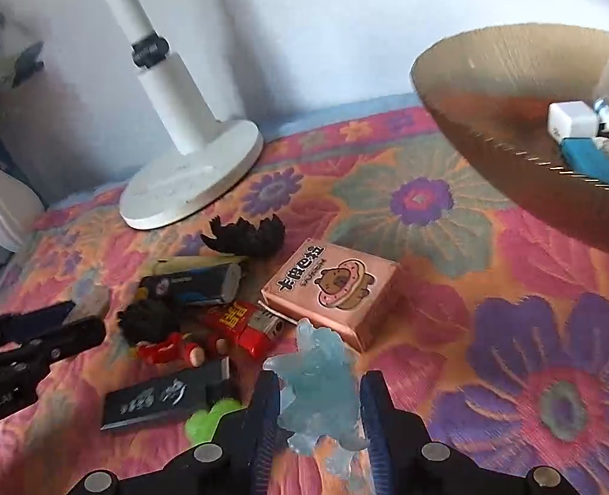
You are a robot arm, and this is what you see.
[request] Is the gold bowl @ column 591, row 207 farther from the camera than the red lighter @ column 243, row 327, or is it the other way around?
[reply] The red lighter.
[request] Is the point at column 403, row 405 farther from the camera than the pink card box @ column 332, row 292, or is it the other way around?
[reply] The pink card box @ column 332, row 292.
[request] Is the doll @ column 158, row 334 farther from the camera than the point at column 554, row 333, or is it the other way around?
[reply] The doll @ column 158, row 334.
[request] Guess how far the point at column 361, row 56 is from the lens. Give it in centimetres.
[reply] ~34.7 cm.
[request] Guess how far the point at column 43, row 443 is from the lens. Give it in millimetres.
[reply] ~172 mm.
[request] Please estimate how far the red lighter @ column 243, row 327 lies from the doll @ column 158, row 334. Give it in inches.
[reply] ~1.8 in.
